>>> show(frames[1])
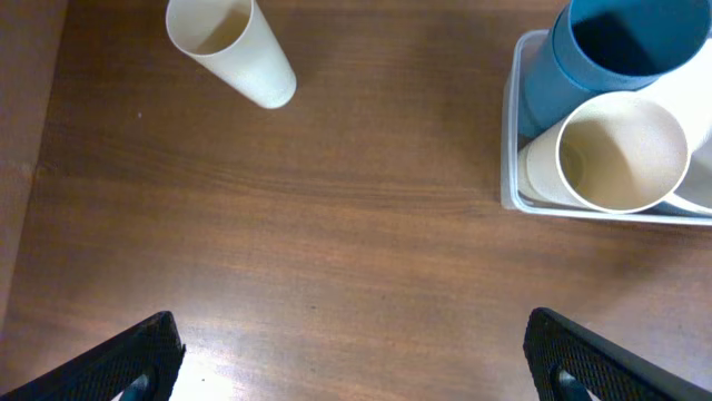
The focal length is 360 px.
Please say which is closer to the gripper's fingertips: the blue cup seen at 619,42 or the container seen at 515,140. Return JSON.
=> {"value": "container"}
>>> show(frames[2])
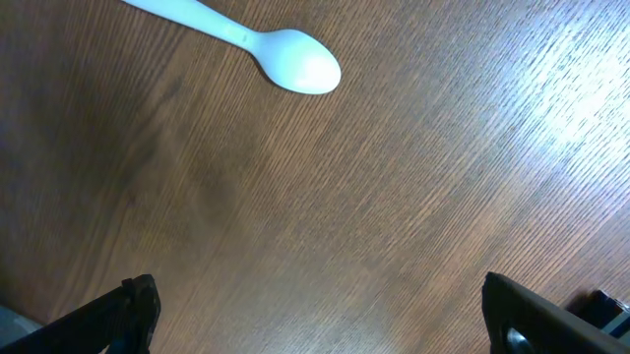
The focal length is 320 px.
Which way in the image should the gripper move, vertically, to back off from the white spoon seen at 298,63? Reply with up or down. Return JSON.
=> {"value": "down"}
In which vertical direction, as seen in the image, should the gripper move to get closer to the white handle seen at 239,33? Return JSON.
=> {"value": "up"}
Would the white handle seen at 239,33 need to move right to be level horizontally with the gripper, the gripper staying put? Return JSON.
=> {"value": true}
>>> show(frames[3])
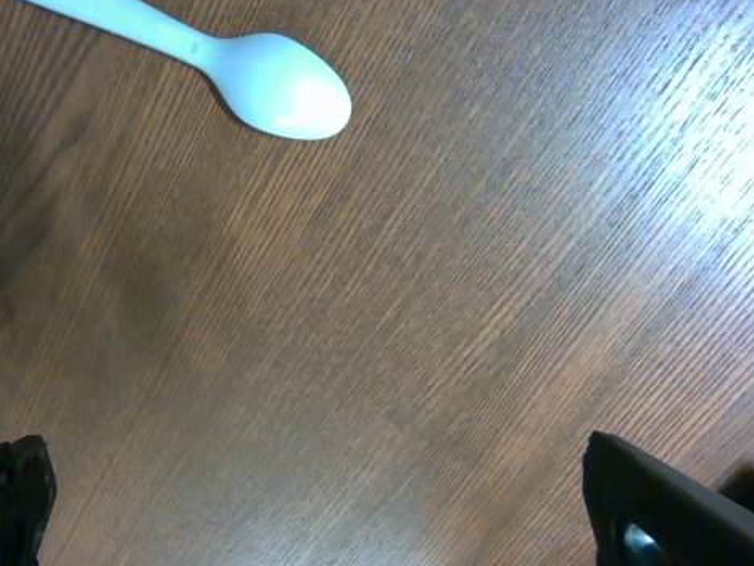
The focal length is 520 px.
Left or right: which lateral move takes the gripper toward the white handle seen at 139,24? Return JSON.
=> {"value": "left"}
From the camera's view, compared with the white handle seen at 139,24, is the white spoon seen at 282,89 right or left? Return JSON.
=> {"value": "right"}
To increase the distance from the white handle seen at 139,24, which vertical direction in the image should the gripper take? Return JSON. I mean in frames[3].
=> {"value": "down"}
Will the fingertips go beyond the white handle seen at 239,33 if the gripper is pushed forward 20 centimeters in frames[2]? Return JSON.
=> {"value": true}
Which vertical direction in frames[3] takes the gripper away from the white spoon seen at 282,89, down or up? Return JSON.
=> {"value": "down"}
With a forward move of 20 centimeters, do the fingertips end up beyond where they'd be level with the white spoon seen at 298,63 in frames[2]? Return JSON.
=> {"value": true}
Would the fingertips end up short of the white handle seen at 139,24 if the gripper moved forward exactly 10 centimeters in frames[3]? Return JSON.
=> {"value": true}
